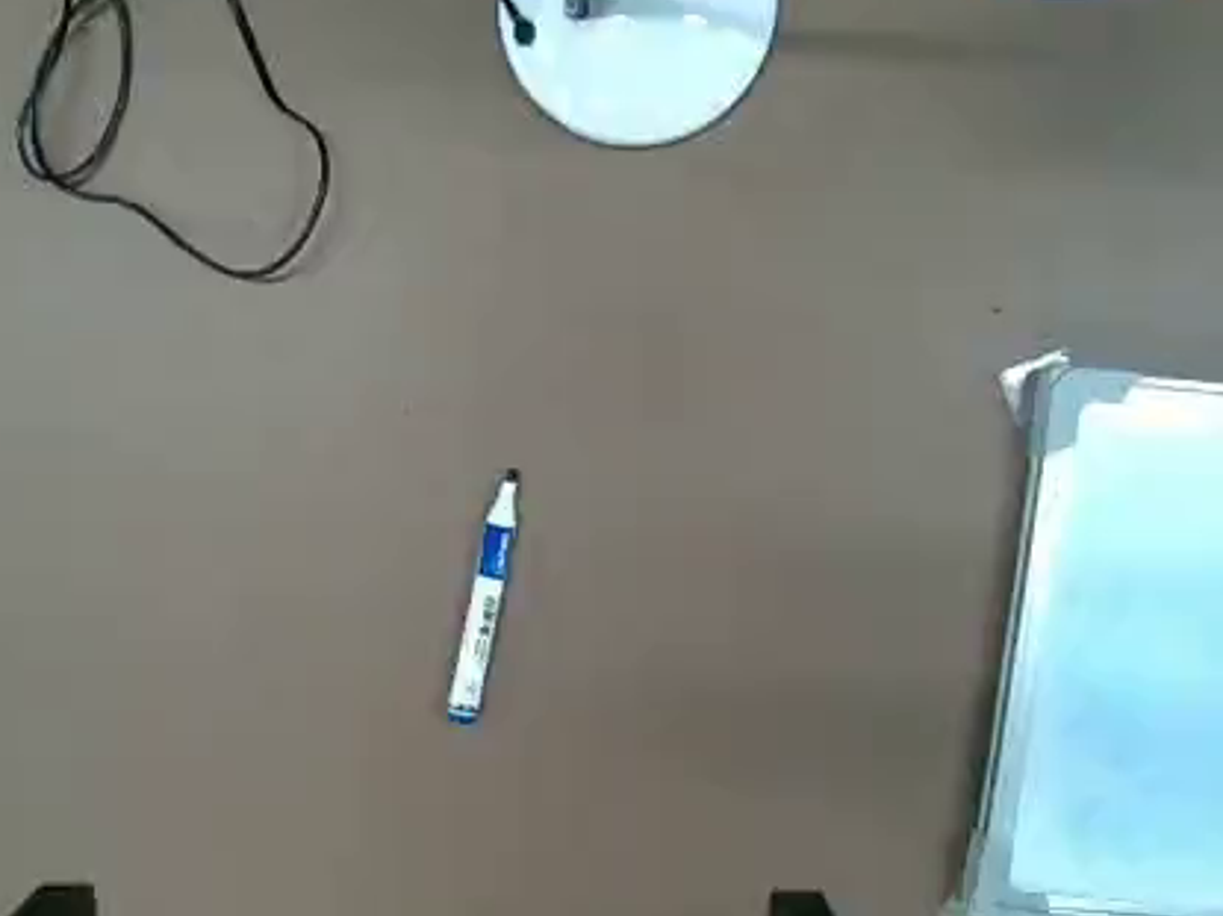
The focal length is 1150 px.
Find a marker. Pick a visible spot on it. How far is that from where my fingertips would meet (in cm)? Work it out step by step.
Where the fingertips would meet: at (439, 908), depth ≈ 15.6 cm
Marker: at (499, 528), depth ≈ 60.2 cm
Ahead = object depth - fingertip depth = 60.2 - 15.6 = 44.6 cm
Right of the fingertips ≈ 0.8 cm
Down from the fingertips ≈ -5.5 cm
Distance = √(ahead² + right² + down²) = √(44.6² + 0.8² + (-5.5)²) = 44.9 cm
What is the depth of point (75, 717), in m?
0.625
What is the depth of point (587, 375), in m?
0.600
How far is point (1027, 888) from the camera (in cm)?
61.0
